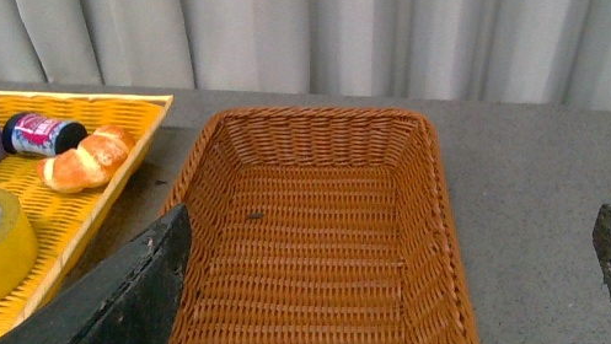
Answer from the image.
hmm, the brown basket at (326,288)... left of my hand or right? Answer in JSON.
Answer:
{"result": "left"}
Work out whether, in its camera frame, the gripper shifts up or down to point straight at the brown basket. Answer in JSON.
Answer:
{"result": "down"}
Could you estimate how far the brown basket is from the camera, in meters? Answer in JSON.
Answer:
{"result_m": 0.404}
